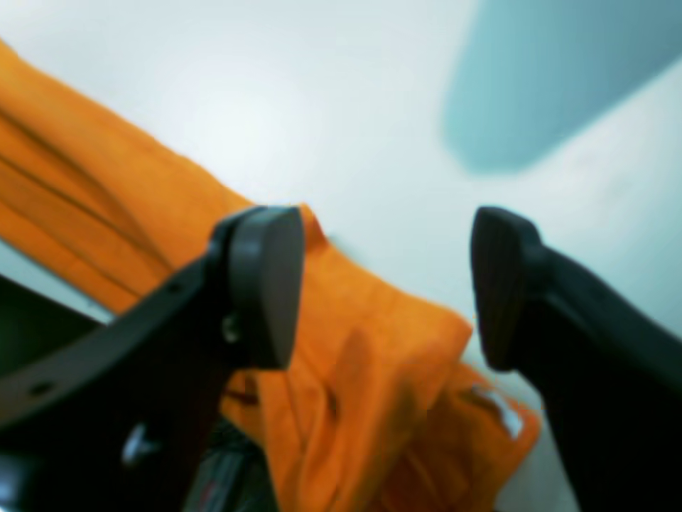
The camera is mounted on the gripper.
[request] What's the depth to the t-shirt located at (366,355) (inches)? Round it. Leave out the unit.
[reply] 8
[request] What's the depth to point (26,177) (inches)? Round it. Leave out the unit.
[reply] 11
[request] What's the depth to point (474,82) (inches)? Round it. Leave out the unit.
[reply] 9
[request] What's the depth to point (641,268) (inches)? Round it. Leave out the unit.
[reply] 8
[request] What's the depth to point (601,89) (inches)? Round it. Leave out the unit.
[reply] 9
[request] What's the depth to point (177,385) (inches)? Round it. Leave out the unit.
[reply] 3
[request] What distance separates point (367,343) from the camera (inches)? Round it. Leave out the unit.
[reply] 8
